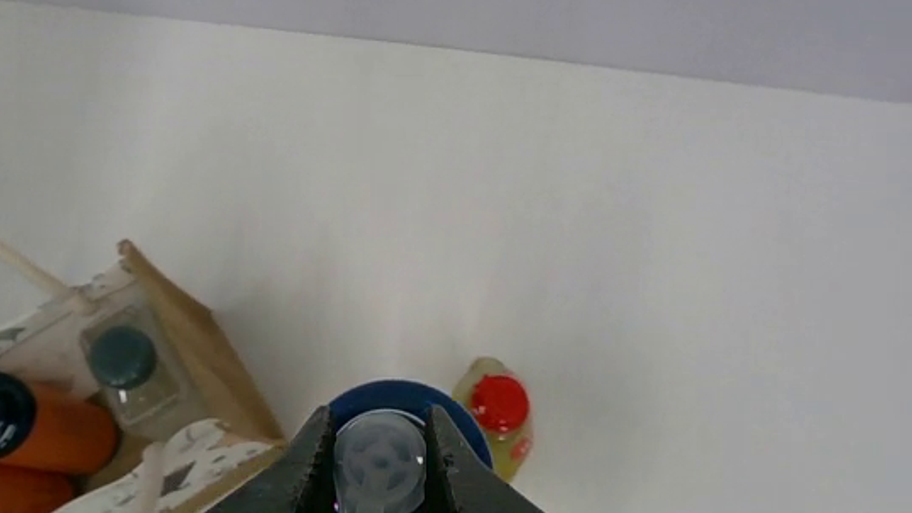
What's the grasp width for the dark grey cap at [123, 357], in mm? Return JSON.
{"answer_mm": 39}

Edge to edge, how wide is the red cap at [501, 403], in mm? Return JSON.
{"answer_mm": 29}

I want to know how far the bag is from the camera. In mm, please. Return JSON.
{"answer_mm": 441}

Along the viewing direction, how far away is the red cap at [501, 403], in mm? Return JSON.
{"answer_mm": 330}

